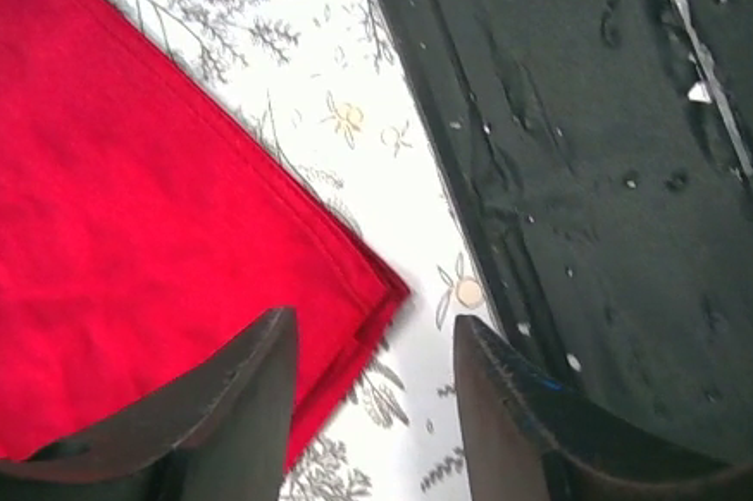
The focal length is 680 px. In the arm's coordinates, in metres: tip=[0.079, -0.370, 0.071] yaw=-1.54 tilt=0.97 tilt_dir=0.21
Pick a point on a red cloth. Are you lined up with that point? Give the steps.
Red cloth: pixel (66, 229)
Spot straight below the gripper: (420, 319)
Gap right in the image ≈ -0.120 m
Gap up in the image ≈ 0.029 m
Image right, in the arm's axes = (cos(yaw), sin(yaw)) = (cos(-1.54), sin(-1.54)) = (0.031, -1.000)
Image up, in the arm's axes = (-sin(yaw), cos(yaw)) = (1.000, 0.031)
Move = gap right × image right + gap up × image up = -0.120 × (0.031, -1.000) + 0.029 × (1.000, 0.031) = (0.025, 0.121) m
New position = tip + move = (0.079, -0.370) + (0.025, 0.121) = (0.104, -0.249) m
Length of the move = √(0.025² + 0.121²) = 0.124 m
Lined up (within 0.02 m)? 0.124 ≥ 0.02, so no
